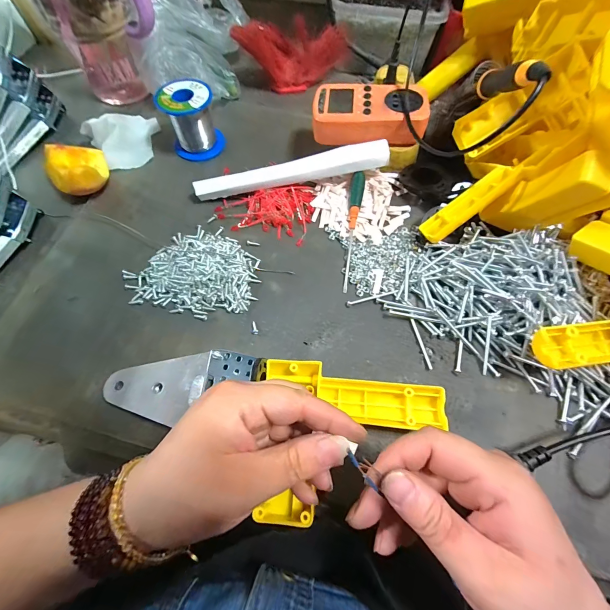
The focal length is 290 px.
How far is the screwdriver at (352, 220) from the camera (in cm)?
33.0
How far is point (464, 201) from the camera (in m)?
0.290
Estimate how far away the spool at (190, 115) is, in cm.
37.1
